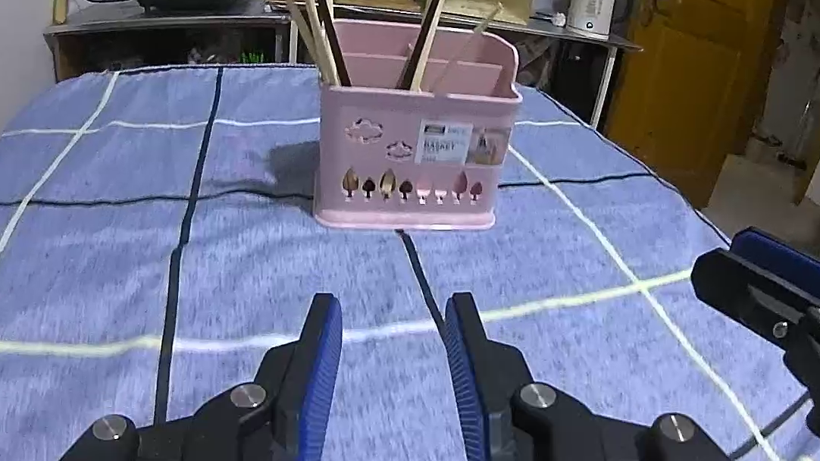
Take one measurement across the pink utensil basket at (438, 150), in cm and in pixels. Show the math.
True size ≈ 13.7 cm
Edges: (321, 122), (510, 134)
Size in pixels = √((510 - 321)² + (134 - 122)²) = 189 px
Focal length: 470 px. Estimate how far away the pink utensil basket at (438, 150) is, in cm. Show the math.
Distance = focal length × true size / size in pixels = 470 × 13.7 / 189 = 34.1 cm
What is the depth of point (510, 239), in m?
0.357
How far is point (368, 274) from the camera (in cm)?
30.8
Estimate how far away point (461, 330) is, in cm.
10.3
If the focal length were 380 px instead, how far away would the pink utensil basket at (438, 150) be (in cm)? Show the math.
Distance = focal length × true size / size in pixels = 380 × 13.7 / 189 = 27.5 cm
